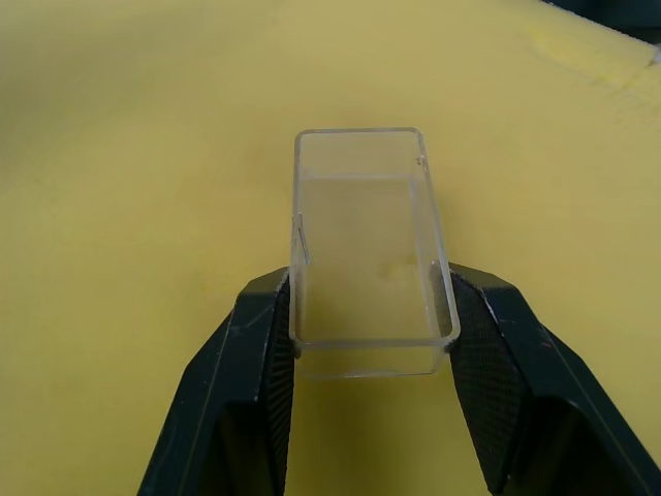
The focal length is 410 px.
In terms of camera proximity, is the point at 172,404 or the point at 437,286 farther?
the point at 437,286

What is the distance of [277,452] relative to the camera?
6.5cm

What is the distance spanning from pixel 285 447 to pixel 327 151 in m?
0.07

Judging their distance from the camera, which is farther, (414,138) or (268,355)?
(414,138)

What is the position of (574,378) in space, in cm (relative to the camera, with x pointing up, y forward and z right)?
(-2.0, 6.0, 3.6)

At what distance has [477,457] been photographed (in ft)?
0.24

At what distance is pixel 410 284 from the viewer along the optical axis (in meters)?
0.10

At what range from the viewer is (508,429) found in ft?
0.20

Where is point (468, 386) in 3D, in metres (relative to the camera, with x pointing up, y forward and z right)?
(-0.027, 0.076, 0.026)

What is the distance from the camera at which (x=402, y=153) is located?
0.368 ft

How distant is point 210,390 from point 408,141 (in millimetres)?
81

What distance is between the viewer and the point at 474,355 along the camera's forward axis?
74 mm

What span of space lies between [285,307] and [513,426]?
44mm

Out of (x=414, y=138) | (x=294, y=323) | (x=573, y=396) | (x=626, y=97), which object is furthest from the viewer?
(x=626, y=97)

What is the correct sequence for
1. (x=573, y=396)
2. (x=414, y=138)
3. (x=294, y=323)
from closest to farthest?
(x=573, y=396) → (x=294, y=323) → (x=414, y=138)

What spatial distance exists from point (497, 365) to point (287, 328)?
3.8cm

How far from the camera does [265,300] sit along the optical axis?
0.244 feet

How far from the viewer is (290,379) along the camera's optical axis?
0.08m

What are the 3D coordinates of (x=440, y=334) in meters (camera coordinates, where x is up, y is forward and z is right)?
(-0.019, 0.086, 0.023)

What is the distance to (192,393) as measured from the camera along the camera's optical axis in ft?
0.20

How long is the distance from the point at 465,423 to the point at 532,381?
27 millimetres

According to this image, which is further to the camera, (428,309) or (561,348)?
(428,309)
